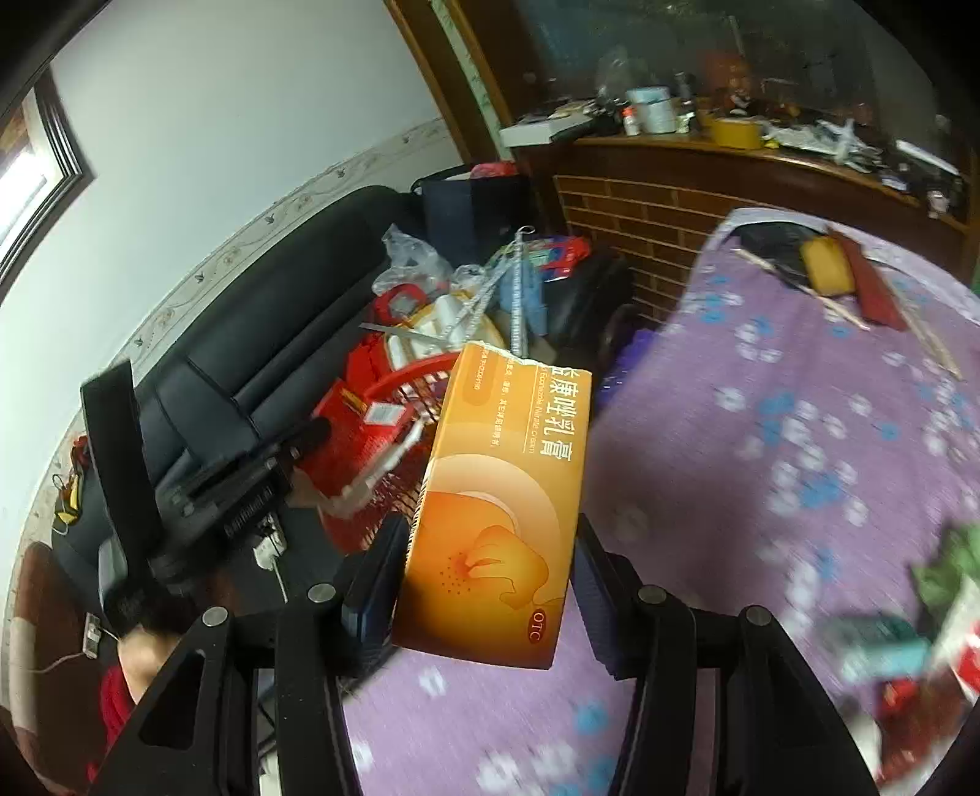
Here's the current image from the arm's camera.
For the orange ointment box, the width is 1.7 inches.
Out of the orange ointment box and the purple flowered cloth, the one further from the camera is the purple flowered cloth.
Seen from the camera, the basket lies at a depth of 14.2 inches.
